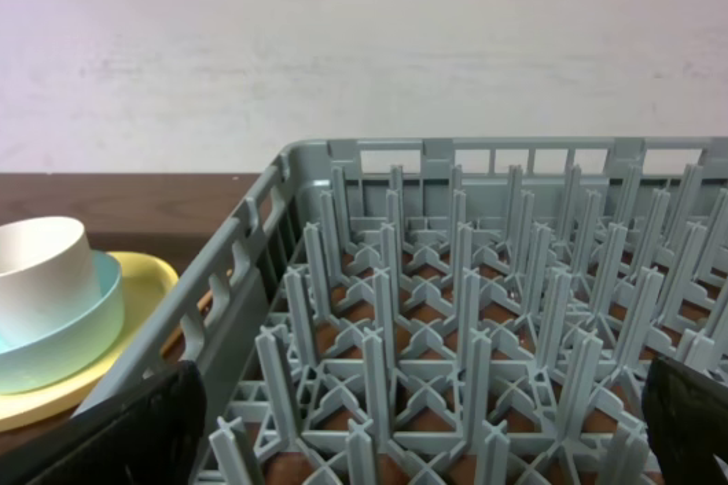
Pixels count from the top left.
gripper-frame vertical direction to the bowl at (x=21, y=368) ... down
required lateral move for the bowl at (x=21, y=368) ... left
